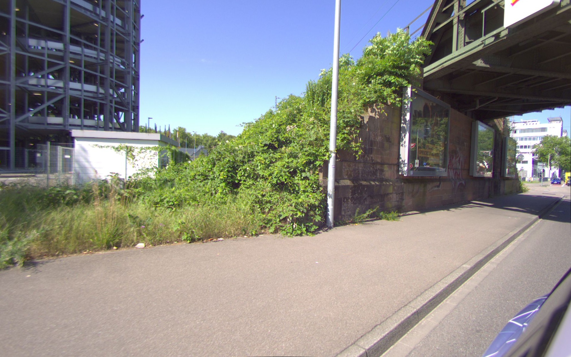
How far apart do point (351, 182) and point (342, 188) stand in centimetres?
44

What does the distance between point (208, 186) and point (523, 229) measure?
8.27m

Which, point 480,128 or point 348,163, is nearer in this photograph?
point 348,163

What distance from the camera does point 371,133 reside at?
835cm

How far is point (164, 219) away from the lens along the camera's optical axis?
17.5ft

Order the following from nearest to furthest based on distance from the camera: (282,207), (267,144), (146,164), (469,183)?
1. (282,207)
2. (267,144)
3. (146,164)
4. (469,183)

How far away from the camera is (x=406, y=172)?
9415 millimetres

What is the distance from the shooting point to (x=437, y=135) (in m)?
11.1

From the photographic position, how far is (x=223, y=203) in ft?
22.7

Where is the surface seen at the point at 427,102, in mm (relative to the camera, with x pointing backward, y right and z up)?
(-10252, 5066, 2424)

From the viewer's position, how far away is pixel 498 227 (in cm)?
778

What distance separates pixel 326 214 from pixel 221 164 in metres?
2.96

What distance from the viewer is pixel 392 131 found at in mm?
9225

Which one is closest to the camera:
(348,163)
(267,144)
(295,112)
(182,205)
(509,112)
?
(182,205)

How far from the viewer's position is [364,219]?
7707mm

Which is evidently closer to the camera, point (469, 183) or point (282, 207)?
point (282, 207)

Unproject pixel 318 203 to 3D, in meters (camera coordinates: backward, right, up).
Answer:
(-6.44, 0.81, -0.60)

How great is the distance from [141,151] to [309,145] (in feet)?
22.2

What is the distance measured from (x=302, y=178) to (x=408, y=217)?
3.58m

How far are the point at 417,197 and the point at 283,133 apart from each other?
5.54 metres

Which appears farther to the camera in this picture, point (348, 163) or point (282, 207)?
point (348, 163)

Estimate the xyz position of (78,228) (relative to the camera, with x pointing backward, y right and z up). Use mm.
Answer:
(-4455, -3073, -780)

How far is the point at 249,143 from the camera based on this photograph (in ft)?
30.0
